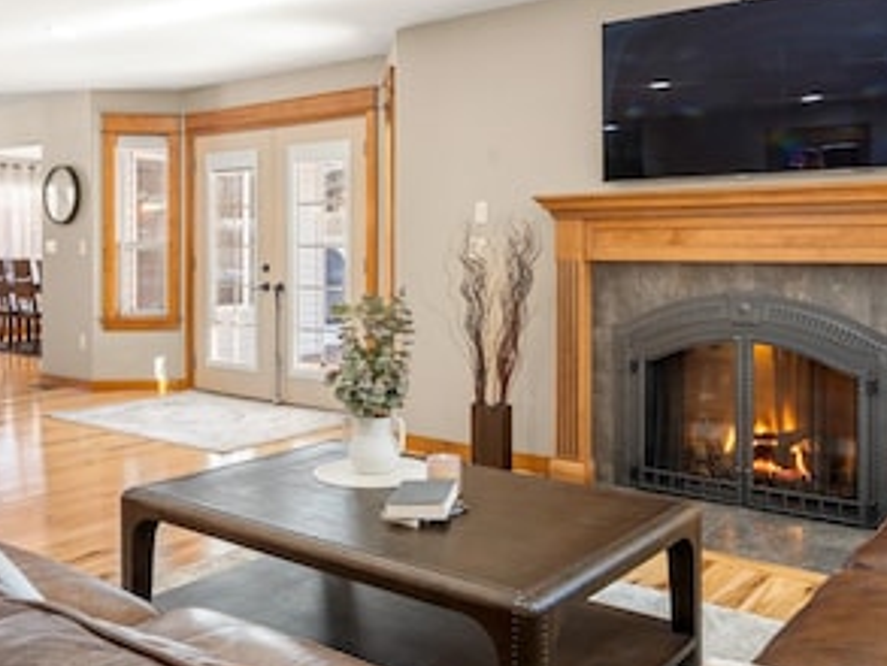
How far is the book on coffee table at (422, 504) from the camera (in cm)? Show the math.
Edges: (380, 513), (462, 506)
Physical size ≈ 21.0 cm
Size in the image = √((462 − 380)² + (513 − 506)²) = 82 px
Focal length ≈ 940 px
Distance = focal length × physical size / size in the image = 940 × 21.0 / 82 = 240.7 cm
